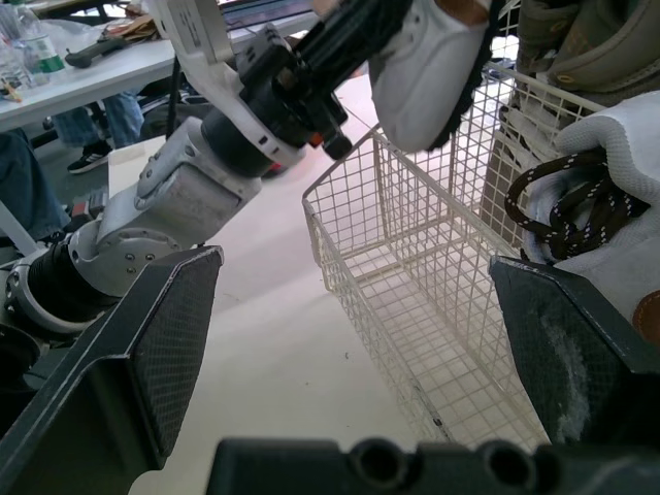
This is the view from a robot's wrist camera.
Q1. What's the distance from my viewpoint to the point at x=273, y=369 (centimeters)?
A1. Approx. 32.1 cm

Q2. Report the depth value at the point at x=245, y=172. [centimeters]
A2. Approx. 21.9 cm

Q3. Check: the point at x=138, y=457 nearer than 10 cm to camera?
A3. Yes

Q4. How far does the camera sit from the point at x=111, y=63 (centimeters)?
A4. Approx. 95.4 cm

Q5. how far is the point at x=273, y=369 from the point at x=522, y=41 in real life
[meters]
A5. Approx. 0.284 m

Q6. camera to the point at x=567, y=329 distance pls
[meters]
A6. Approx. 0.070 m

